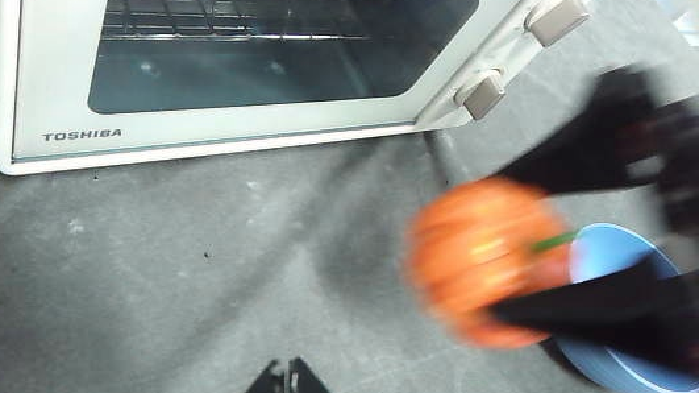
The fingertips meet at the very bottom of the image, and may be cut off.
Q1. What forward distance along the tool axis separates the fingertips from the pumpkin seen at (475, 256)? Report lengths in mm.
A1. About 149 mm.

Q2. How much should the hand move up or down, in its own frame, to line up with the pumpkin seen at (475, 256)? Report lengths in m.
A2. Down: 0.035 m.

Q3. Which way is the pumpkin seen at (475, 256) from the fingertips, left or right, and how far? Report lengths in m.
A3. Right: 0.085 m.

